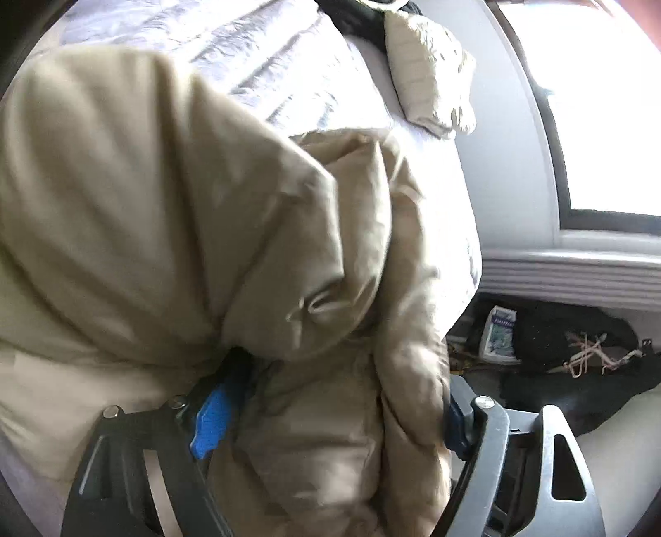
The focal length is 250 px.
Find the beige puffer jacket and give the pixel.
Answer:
[178, 231]

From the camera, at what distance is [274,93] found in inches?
8.20

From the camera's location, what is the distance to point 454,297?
0.507 m

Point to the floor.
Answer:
(623, 451)

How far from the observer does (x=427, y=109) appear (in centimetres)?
37.4

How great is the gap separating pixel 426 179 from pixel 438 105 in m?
0.156

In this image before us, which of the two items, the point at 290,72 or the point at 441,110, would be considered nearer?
the point at 290,72

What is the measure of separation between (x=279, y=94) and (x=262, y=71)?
35 millimetres

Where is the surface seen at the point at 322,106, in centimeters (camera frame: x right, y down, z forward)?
(-1.1, -20.9, 25.3)

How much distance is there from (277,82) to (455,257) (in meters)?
0.481

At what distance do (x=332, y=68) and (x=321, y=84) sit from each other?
0.169 feet

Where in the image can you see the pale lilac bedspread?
(264, 54)

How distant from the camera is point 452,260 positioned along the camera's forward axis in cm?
50.6

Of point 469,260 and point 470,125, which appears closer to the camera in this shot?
point 470,125

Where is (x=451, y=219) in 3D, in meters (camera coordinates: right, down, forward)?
(0.266, -0.134, 0.509)

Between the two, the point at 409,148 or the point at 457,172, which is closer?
the point at 409,148

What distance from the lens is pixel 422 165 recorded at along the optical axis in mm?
432

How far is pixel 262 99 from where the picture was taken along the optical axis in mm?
200

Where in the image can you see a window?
[611,108]

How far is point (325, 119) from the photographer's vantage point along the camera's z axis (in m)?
0.258

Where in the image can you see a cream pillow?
(429,70)

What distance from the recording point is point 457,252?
1.733 feet
